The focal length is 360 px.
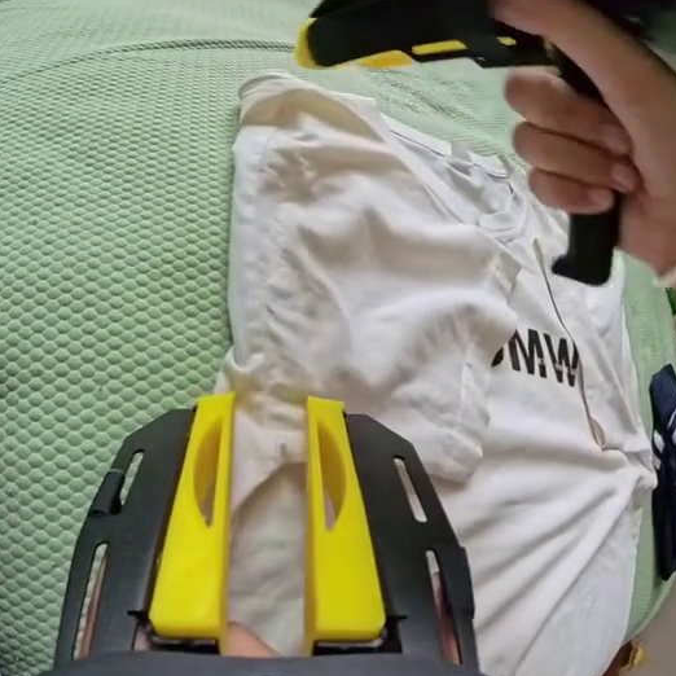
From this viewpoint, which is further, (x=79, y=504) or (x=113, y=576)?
(x=79, y=504)

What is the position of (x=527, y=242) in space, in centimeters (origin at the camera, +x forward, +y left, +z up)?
(38.8, -21.6, 11.4)

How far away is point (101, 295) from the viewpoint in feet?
0.546

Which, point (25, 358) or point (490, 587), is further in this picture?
point (490, 587)

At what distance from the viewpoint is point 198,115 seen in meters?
0.244

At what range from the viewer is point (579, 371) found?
0.346 meters

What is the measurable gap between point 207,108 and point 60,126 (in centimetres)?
11.3

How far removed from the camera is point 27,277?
5.84 inches

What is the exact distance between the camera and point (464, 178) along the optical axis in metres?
0.371

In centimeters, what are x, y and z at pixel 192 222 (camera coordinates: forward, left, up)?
(20.6, 8.5, 7.4)

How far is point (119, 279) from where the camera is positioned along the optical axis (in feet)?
0.571

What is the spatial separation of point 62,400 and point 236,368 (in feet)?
0.297

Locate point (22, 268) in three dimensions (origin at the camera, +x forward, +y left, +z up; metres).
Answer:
(0.148, 0.165, 0.048)

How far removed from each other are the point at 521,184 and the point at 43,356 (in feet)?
1.760

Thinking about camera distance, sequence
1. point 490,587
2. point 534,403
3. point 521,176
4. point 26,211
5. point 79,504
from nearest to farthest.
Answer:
point 79,504 < point 26,211 < point 490,587 < point 534,403 < point 521,176

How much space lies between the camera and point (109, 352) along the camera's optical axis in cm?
15.9

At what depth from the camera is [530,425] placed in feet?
0.909

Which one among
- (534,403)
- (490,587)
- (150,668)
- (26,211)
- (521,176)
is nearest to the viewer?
(150,668)

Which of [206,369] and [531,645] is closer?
[206,369]

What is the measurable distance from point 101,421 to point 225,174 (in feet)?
0.586

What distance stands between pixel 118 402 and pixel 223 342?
0.064m

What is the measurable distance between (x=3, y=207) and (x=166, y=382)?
0.505 ft

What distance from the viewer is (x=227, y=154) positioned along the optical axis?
0.788 feet
